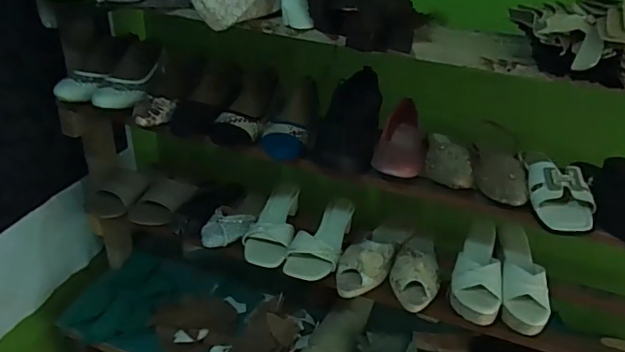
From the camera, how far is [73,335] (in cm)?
111.2

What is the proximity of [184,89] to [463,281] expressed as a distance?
599 mm

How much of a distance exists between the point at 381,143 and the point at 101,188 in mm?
642

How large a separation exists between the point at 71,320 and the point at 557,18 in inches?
43.06

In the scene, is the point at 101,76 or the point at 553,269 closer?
the point at 101,76

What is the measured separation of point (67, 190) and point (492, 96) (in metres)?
0.904

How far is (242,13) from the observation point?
2.459ft

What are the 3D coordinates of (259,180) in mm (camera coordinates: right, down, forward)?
(-129, 11, 1247)

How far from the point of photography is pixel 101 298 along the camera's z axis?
1146 millimetres

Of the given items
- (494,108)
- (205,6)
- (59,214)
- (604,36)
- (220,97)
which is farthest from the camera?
(59,214)

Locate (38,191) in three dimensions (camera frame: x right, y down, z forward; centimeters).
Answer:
(-55.3, 3.1, 103.1)

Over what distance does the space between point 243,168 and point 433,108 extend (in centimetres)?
48.7

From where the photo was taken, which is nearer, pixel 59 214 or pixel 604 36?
pixel 604 36

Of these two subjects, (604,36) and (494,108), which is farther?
(494,108)

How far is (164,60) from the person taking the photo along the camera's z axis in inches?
39.81

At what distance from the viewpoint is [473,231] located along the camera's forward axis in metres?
0.987

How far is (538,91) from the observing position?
37.28 inches

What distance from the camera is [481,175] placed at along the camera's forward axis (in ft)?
2.660

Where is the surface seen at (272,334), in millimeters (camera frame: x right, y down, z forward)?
(-80, 320, 1036)

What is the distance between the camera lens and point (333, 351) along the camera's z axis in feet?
3.352

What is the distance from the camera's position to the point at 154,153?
1.367 m

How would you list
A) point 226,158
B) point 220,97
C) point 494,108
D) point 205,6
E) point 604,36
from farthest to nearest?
1. point 226,158
2. point 494,108
3. point 220,97
4. point 205,6
5. point 604,36

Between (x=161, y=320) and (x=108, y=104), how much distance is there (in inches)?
19.35
